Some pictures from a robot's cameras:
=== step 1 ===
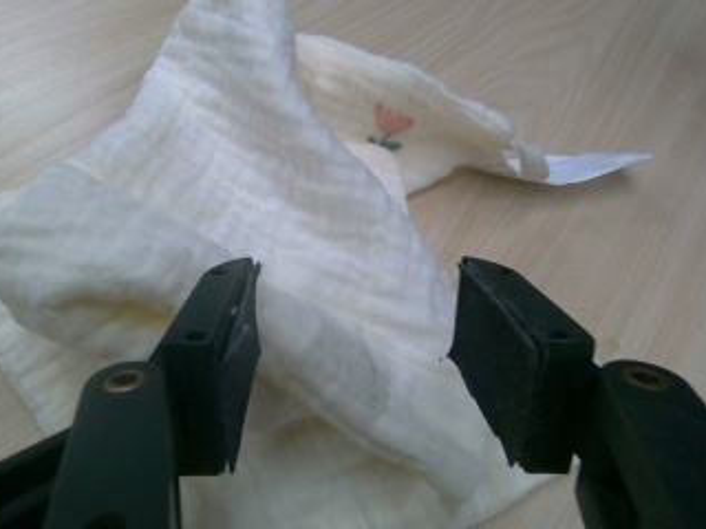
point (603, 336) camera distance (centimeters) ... 18.9
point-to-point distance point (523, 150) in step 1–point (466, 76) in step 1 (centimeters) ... 8.0
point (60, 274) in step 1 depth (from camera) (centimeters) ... 9.4
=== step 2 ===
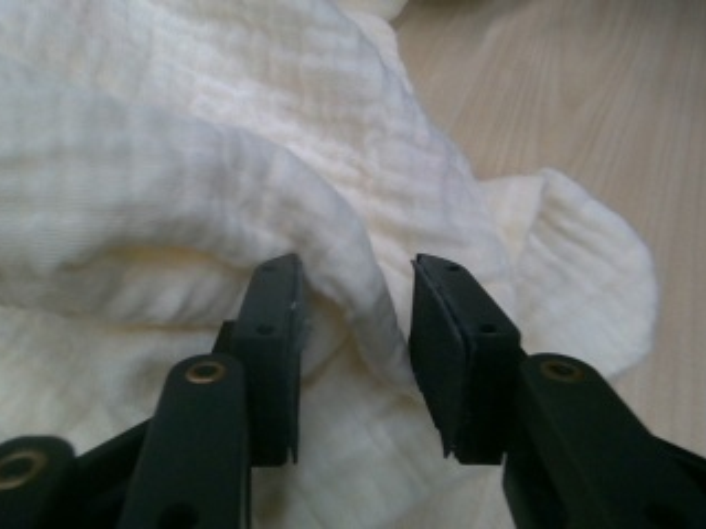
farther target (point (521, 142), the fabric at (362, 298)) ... point (521, 142)
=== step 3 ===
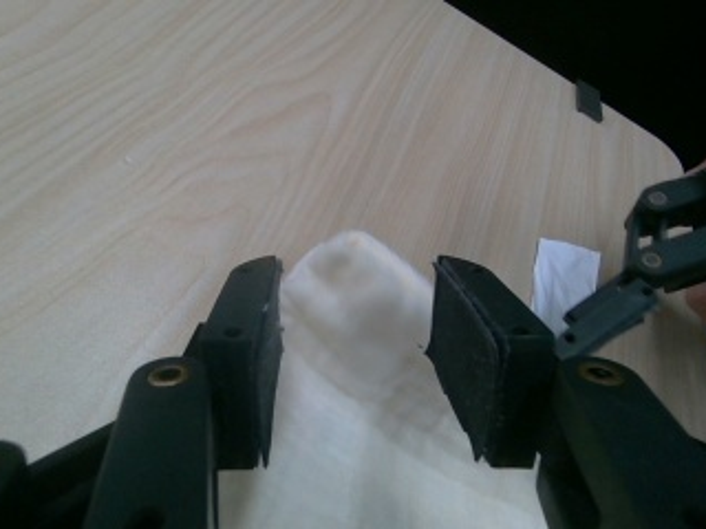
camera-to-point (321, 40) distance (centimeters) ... 27.3
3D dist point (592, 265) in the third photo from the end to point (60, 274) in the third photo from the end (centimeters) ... 19.5
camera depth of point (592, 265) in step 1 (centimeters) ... 20.7
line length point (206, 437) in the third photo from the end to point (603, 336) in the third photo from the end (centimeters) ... 16.7
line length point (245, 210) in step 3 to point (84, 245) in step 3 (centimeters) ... 6.0
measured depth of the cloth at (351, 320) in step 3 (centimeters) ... 17.3
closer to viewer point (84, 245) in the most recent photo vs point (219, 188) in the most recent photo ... point (84, 245) in the most recent photo
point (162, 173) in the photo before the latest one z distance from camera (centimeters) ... 8.3
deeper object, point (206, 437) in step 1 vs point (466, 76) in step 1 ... point (466, 76) in step 1
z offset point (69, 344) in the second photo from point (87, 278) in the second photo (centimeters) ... 2.4
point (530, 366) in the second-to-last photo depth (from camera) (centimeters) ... 7.2
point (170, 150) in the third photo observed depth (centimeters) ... 18.5
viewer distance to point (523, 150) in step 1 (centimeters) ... 20.4
